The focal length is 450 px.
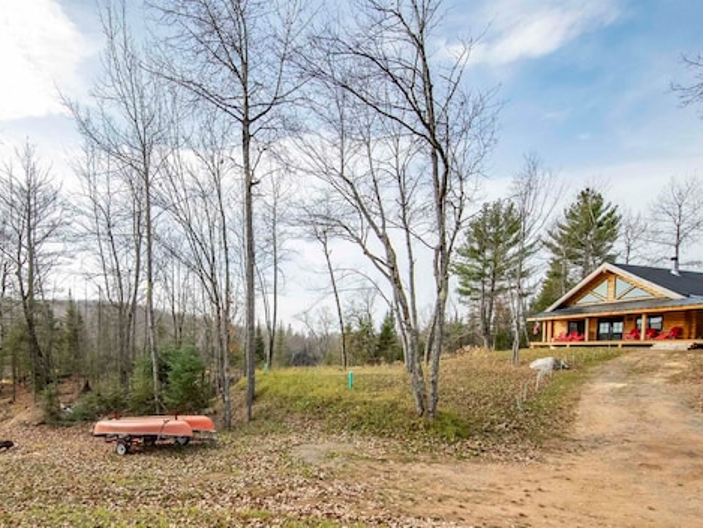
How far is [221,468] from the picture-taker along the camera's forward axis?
8130mm

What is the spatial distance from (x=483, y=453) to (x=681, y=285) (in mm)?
19059

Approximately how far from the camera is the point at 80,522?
15.4 feet

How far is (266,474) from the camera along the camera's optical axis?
7.33 metres

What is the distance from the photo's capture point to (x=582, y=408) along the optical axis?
12382mm

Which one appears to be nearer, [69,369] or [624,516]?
[624,516]

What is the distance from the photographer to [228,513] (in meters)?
5.06

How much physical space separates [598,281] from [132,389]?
23808mm

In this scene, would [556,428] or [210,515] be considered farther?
[556,428]

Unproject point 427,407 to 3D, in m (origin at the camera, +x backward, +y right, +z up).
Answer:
(-10.92, 1.80, -3.43)

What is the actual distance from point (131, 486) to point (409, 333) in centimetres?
698

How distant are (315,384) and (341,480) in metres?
8.51

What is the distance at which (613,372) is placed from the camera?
1661 centimetres

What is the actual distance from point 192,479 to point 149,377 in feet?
33.1

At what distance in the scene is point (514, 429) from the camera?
34.7 feet

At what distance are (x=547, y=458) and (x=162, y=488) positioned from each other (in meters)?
6.85

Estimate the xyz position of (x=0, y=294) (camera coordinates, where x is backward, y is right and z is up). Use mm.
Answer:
(-21560, -18140, -1577)

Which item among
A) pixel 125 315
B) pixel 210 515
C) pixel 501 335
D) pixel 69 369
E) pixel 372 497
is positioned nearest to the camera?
pixel 210 515

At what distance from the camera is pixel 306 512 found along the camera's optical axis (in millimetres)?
5232

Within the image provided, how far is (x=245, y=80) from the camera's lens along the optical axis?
12533 mm

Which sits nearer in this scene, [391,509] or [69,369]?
[391,509]

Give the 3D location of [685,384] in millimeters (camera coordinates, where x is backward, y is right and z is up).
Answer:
(-14236, 9887, -3590)

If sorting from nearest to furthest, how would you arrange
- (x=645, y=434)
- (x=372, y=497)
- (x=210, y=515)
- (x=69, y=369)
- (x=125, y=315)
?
1. (x=210, y=515)
2. (x=372, y=497)
3. (x=645, y=434)
4. (x=125, y=315)
5. (x=69, y=369)
